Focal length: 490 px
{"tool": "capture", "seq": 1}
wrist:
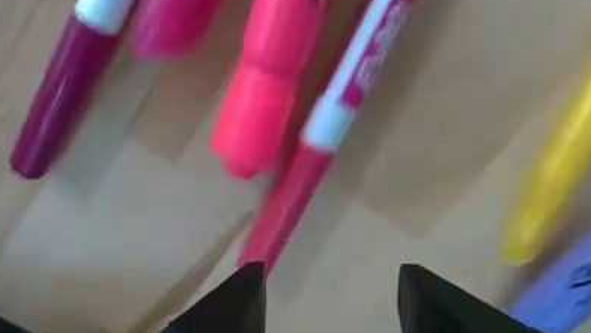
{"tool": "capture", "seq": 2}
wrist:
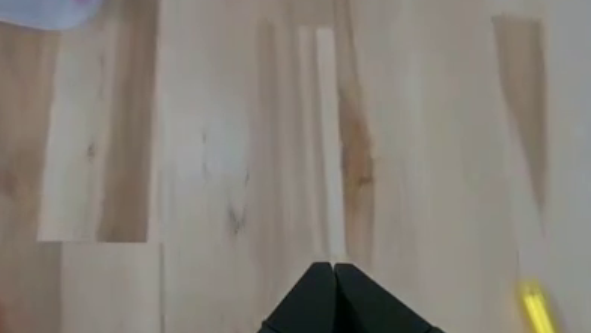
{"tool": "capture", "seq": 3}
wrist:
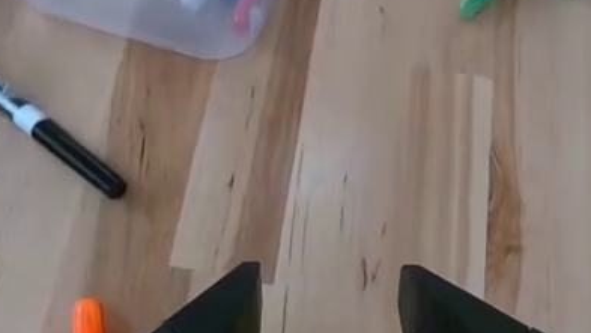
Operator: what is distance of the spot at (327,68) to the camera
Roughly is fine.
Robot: 235 mm from the camera.
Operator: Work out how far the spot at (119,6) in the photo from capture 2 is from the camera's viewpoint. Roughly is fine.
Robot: Maybe 240 mm.
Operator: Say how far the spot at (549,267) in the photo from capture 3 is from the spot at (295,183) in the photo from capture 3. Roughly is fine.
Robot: That's roughly 114 mm.
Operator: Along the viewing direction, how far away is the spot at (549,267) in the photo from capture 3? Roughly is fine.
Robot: Approximately 204 mm.
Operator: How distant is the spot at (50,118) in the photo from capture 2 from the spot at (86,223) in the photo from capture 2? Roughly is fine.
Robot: About 51 mm.
